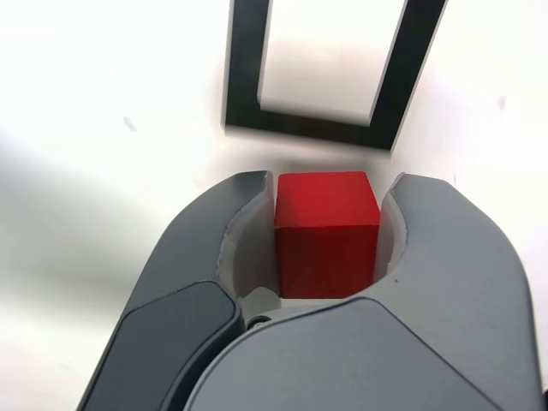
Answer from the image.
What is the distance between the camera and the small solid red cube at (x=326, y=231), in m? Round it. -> 0.12
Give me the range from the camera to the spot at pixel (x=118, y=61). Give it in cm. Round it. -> 17
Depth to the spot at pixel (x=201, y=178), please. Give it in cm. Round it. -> 20
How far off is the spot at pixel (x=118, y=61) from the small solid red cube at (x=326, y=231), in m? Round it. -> 0.14
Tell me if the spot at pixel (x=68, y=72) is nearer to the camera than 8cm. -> No
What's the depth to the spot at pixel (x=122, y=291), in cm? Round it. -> 26
